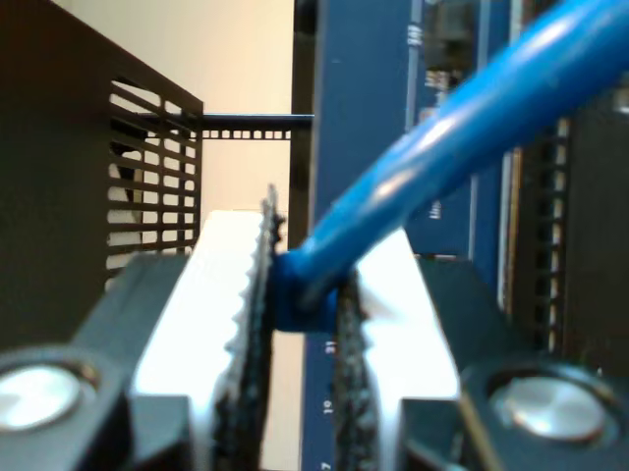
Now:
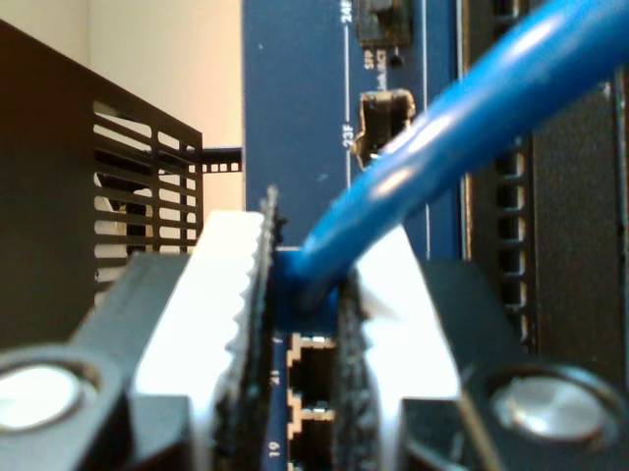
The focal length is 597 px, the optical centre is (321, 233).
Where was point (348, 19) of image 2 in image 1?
[414, 42]
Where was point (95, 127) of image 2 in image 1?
[111, 96]
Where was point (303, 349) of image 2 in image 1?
hidden
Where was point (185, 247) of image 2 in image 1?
[182, 217]
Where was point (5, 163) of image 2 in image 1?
[30, 131]
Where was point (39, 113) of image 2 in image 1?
[61, 81]
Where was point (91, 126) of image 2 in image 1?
[108, 95]
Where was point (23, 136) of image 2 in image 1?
[46, 105]
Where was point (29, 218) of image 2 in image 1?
[50, 185]
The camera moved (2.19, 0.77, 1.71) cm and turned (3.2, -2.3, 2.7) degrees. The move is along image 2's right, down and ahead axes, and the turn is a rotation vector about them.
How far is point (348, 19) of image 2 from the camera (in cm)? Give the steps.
Same point in image 1: (414, 42)
Lens distortion: small
With the camera's turn undone = (414, 42) rotated by (-3.2, 2.3, -2.7) degrees = (429, 72)
Disparity in x = 429 - 348 = 81 px
Pixels from centre = 429 - 321 = 108 px
Depth = (focal length × move right - pixels from centre × move ahead) / disparity = (597 × 2.19 - 108 × 1.71) / 81 = (1307.43 - 184.68) / 81 = 1122.75 / 81 = 13.9 cm
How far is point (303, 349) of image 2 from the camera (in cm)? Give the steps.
Same point in image 1: hidden, so can't triangulate
Estimated depth ≈ 13.9 cm
